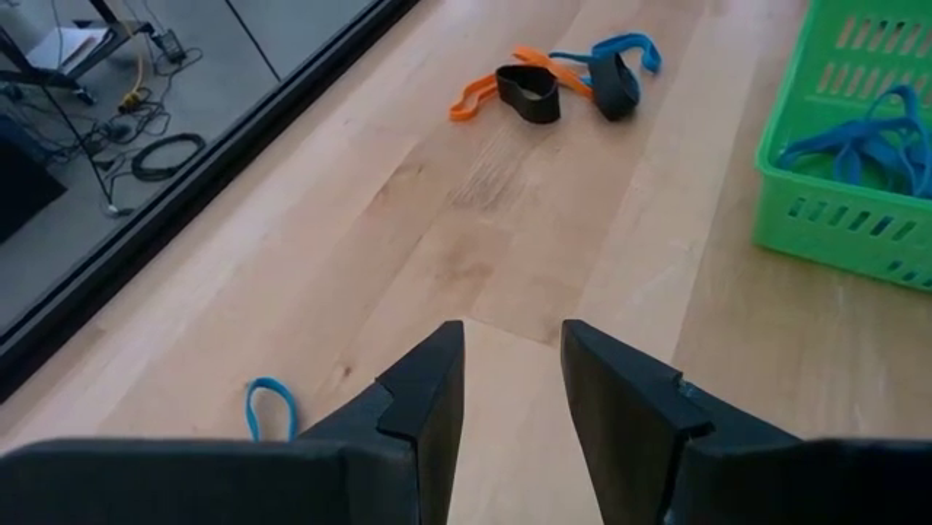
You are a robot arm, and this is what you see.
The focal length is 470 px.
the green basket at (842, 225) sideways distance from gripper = right by 13.9 cm
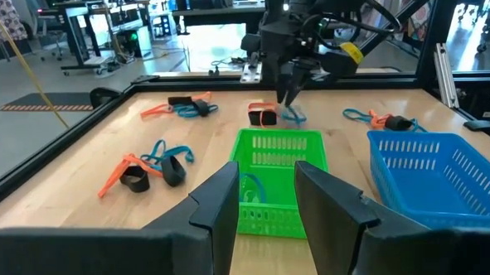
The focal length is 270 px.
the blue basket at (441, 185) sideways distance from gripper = right by 24.2 cm
